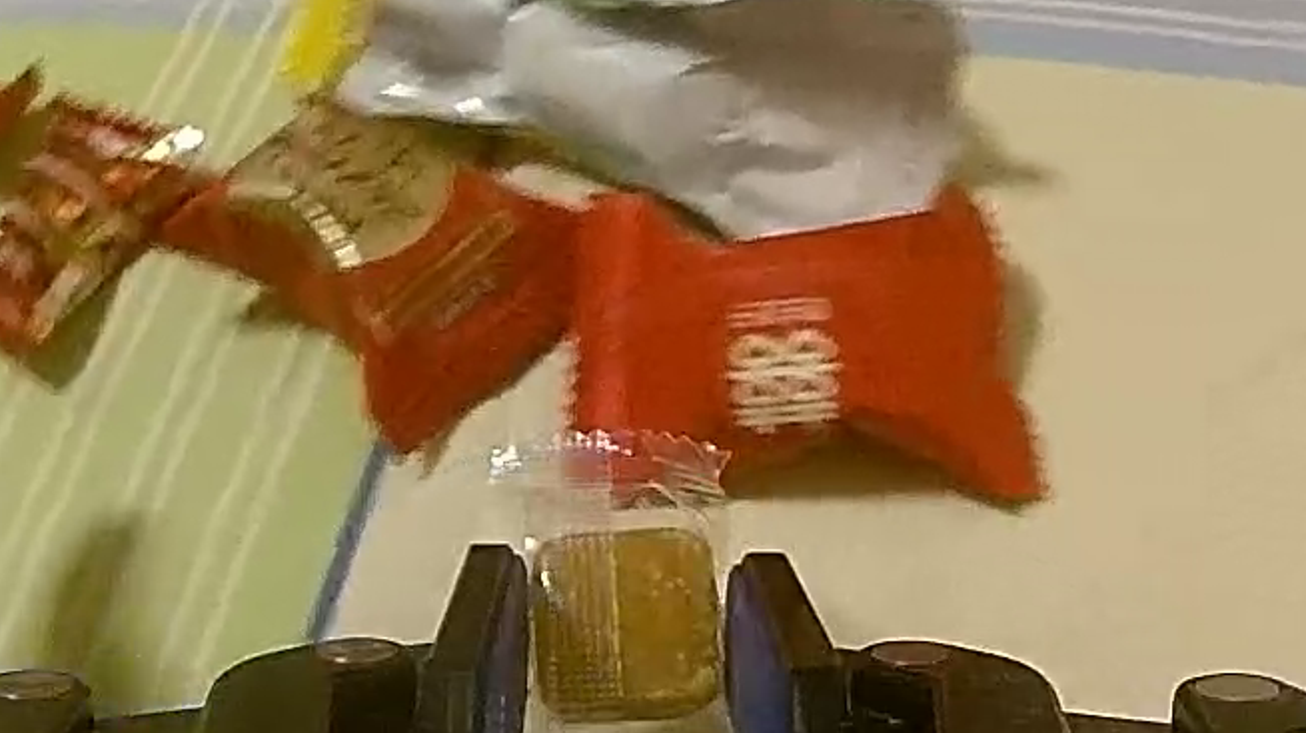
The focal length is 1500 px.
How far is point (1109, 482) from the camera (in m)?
0.201
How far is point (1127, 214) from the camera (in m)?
0.233
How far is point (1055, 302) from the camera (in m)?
0.223
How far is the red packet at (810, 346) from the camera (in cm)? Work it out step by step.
True size ≈ 6.0 cm
Edge pixels: (578, 346), (999, 346)
Size in the image = 999 - 578 = 421 px
Depth = focal length * true size / size in the image = 1500 * 6.0 / 421 = 21.4 cm
